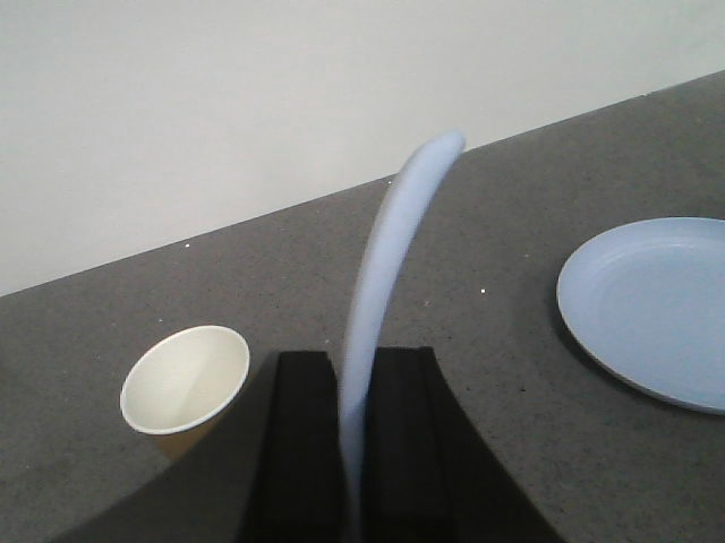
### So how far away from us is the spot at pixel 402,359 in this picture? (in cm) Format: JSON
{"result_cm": 11.5}

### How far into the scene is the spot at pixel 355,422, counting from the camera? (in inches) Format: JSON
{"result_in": 3.9}

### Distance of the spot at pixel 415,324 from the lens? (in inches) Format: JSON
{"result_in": 21.5}

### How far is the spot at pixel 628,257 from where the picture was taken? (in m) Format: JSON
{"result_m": 0.538}

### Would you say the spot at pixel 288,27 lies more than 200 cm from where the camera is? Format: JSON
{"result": false}

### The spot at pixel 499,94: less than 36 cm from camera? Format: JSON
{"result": false}

